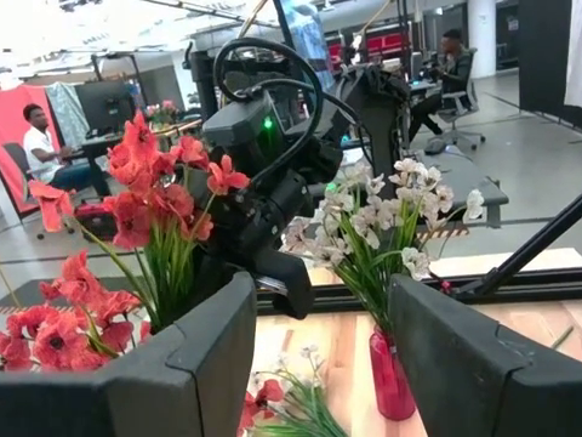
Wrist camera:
> Guess how far point (110, 355) is from the lens.
Maybe 25.4 centimetres.
> Guess how far point (346, 362) is from the lens.
Maybe 63.1 centimetres.
> Guess how far point (86, 304) is from the lens.
Maybe 27.4 centimetres.
